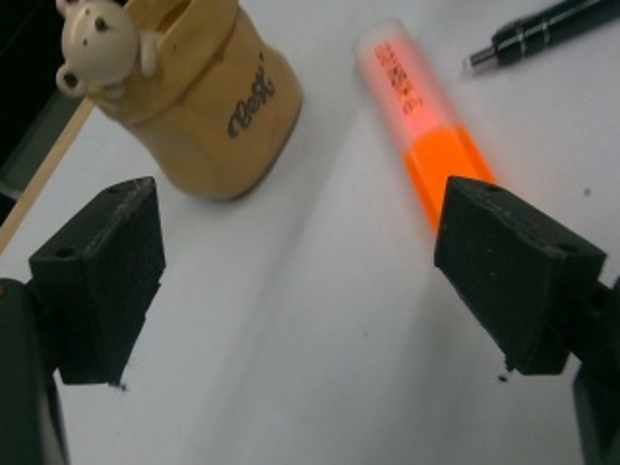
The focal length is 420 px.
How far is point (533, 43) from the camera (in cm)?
15.2
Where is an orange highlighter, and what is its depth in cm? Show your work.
Location: (434, 142)
Edges: (395, 134), (450, 106)
Span in pixels = √((450 − 395)² + (134 − 106)²) = 62 px
Actual span ≈ 2.2 cm
Distance from the camera = focal length × actual span / span in pixels = 420 × 2.2 / 62 = 14.9 cm
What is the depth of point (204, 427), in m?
0.161
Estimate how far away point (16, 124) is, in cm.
147.2
